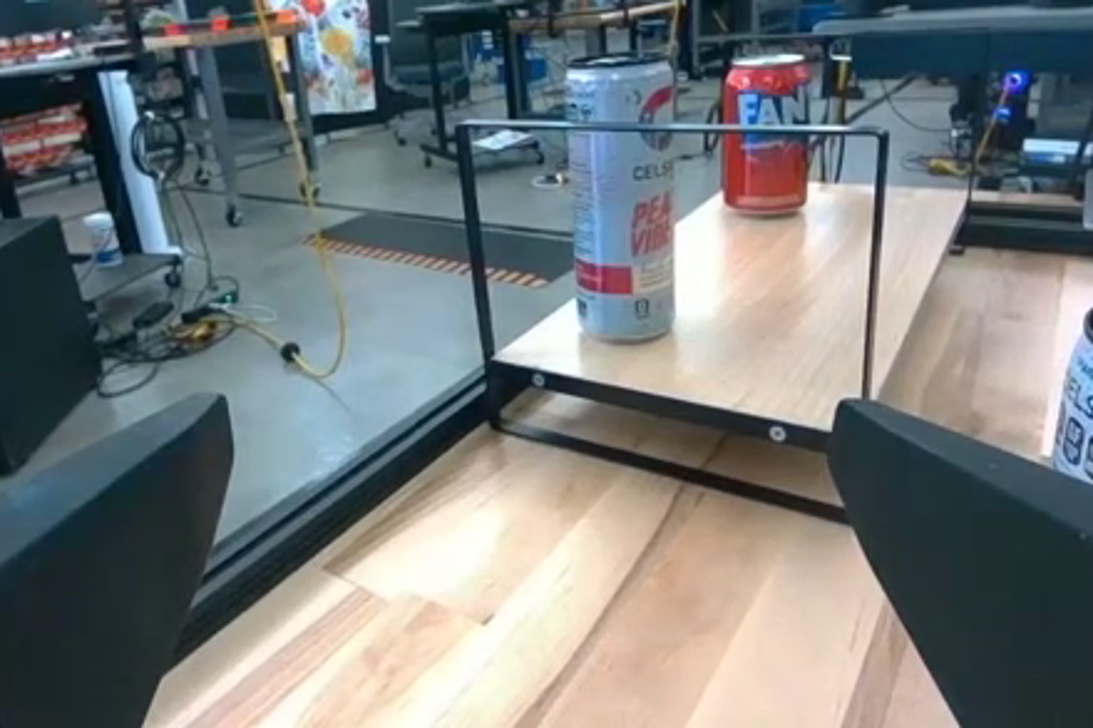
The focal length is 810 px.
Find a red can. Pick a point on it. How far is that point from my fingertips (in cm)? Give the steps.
Where the fingertips would meet: at (536, 432), depth ~ 11.0 cm
Red can: at (766, 83), depth ~ 62.5 cm
Ahead = object depth - fingertip depth = 62.5 - 11.0 = 51.5 cm
Right of the fingertips ~ 22.7 cm
Down from the fingertips ~ -18.2 cm
Straight-line distance = sqrt(ahead**2 + right**2 + down**2) = sqrt(51.5**2 + 22.7**2 + (-18.2)**2) = 59.2 cm
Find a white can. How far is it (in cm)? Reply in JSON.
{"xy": [622, 83], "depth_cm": 40.8}
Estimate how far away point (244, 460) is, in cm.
215.0
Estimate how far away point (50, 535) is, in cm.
6.7
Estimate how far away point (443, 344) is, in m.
2.720
